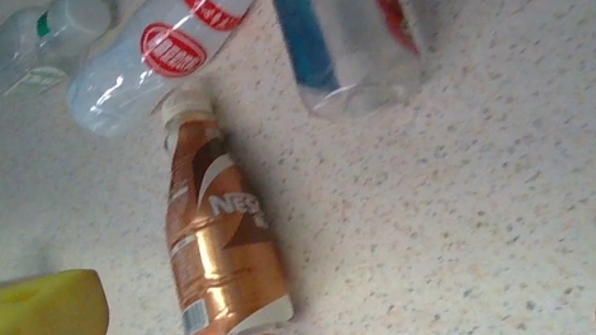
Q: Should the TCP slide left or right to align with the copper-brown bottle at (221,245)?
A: left
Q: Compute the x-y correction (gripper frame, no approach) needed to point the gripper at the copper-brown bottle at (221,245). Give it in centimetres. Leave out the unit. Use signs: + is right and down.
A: (-6.7, 11.0)
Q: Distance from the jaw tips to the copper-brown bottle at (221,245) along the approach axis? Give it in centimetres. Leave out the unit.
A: 13.7
